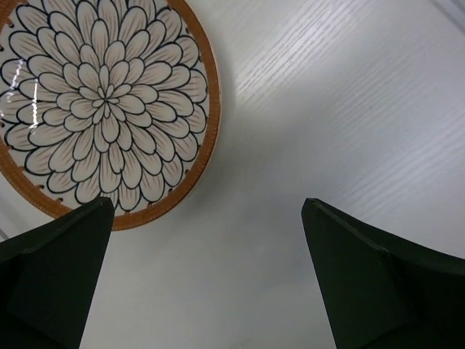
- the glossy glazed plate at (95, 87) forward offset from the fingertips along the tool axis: 13.7 cm.
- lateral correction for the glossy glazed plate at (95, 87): Left.
